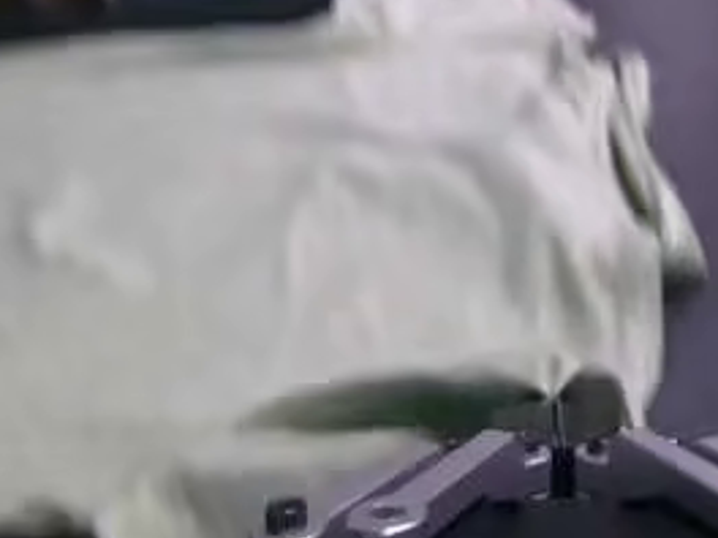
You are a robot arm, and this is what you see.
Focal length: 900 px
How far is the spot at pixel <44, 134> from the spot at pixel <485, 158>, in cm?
29.5 cm
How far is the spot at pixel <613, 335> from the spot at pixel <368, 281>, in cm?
11.8 cm
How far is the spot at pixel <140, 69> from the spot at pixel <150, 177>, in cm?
17.1 cm
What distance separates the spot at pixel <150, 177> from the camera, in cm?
51.6 cm
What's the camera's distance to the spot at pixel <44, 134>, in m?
0.588 m
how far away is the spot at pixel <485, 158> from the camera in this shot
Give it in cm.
44.3 cm
